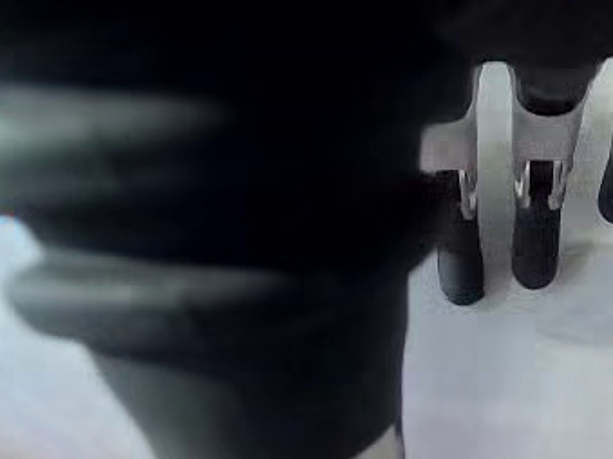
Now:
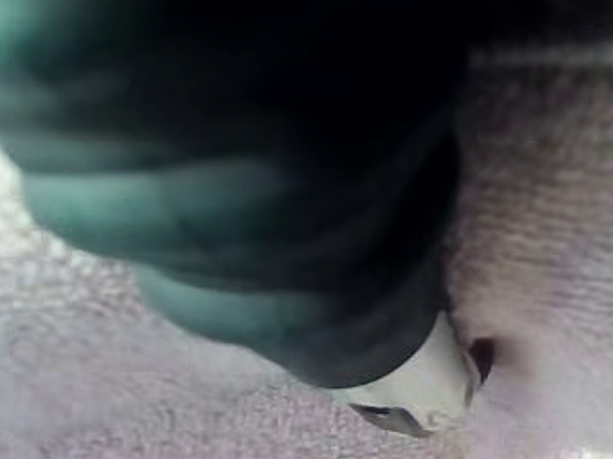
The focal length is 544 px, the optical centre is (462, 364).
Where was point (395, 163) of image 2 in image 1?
on the gripper
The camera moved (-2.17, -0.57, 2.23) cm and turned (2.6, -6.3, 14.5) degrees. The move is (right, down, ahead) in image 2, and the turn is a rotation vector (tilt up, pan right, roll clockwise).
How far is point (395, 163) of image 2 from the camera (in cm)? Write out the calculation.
In image 1: it moves with the camera, so can't triangulate
Depth ≈ 5.2 cm
